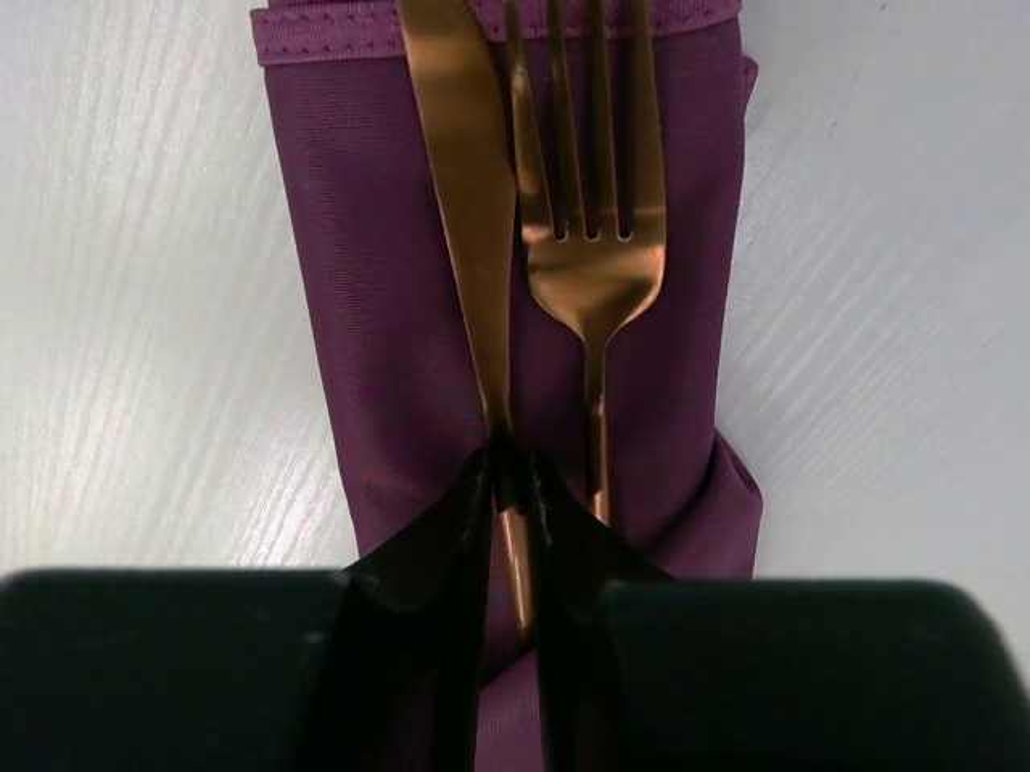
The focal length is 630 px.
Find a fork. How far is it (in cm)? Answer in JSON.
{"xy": [596, 277], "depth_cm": 11.3}
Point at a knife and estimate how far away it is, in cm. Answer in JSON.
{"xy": [456, 81], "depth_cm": 9.9}
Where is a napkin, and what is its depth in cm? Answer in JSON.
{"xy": [395, 362], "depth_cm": 12.9}
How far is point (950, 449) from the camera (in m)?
0.150
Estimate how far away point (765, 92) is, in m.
0.112
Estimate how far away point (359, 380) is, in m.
0.132
